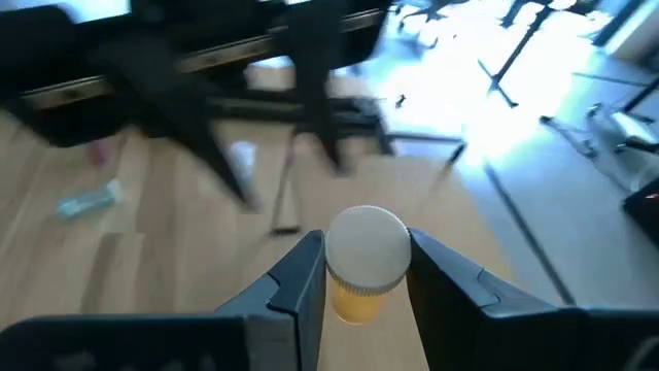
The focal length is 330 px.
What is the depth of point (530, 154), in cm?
233.2
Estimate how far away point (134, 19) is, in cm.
13.2
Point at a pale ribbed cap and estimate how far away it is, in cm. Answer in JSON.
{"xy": [367, 236], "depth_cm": 9.5}
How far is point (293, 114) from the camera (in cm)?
58.6
